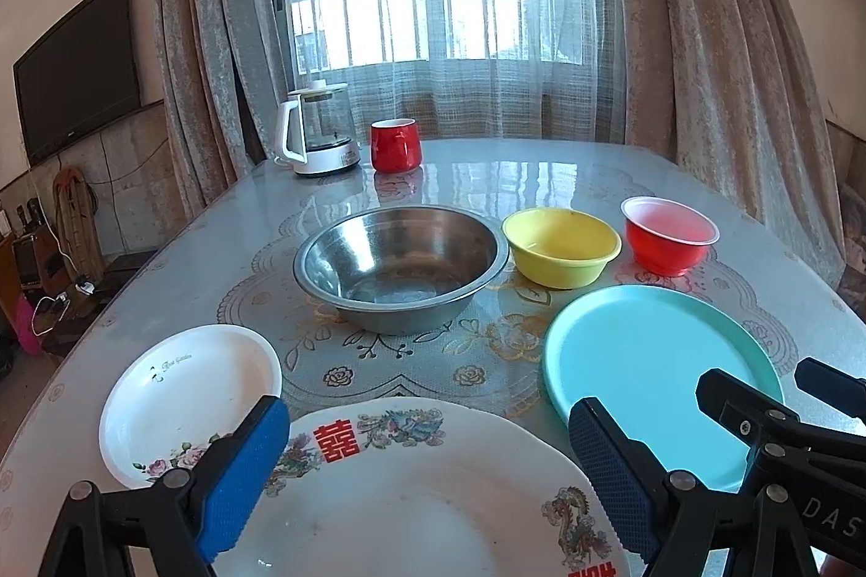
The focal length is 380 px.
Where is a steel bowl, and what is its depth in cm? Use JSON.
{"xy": [395, 269], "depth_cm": 36.9}
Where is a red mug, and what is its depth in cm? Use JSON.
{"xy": [395, 144], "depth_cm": 60.0}
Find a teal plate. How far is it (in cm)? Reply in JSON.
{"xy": [634, 347], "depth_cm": 26.0}
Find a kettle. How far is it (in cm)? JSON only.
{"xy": [316, 141], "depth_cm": 64.4}
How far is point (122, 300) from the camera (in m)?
0.37
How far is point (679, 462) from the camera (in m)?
0.18
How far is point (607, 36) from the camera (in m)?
0.86
